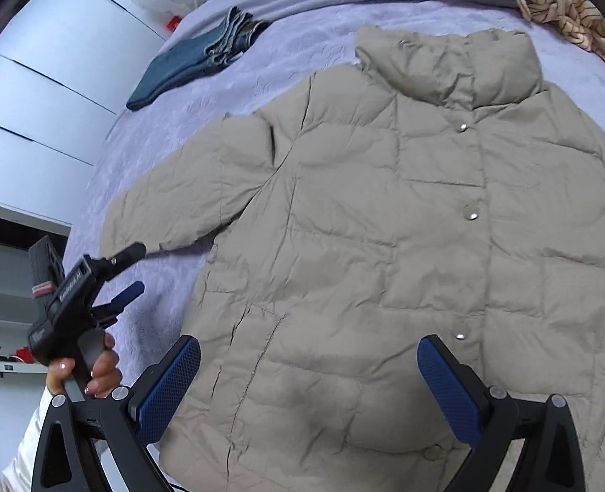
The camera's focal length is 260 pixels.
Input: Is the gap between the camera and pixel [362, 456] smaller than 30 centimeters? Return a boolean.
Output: True
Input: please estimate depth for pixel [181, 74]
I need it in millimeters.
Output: Roughly 527 millimeters
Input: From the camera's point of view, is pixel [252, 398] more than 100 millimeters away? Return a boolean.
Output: True
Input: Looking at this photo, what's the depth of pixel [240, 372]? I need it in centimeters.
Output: Roughly 22.7 centimeters
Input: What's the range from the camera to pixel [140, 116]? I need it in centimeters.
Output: Roughly 61.1 centimeters
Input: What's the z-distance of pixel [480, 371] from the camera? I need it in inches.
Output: Roughly 5.9 inches
